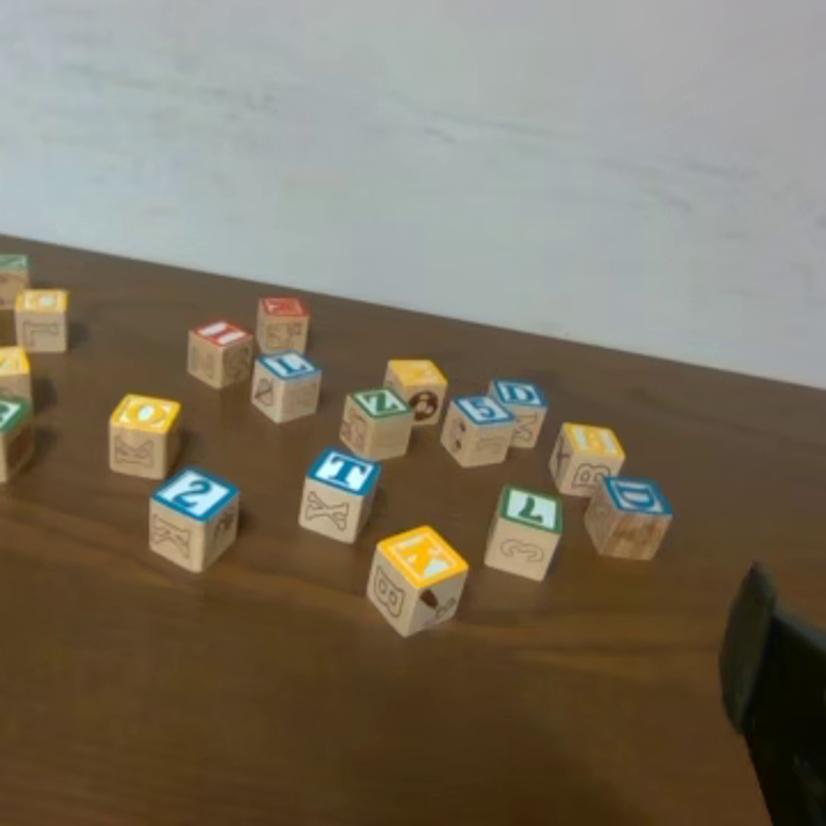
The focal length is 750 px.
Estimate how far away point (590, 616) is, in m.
0.344
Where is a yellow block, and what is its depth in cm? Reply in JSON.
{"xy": [421, 551], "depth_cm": 31.5}
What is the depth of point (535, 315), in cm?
60.2
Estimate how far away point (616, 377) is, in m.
0.562
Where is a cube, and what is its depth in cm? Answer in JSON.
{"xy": [338, 494], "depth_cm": 35.0}
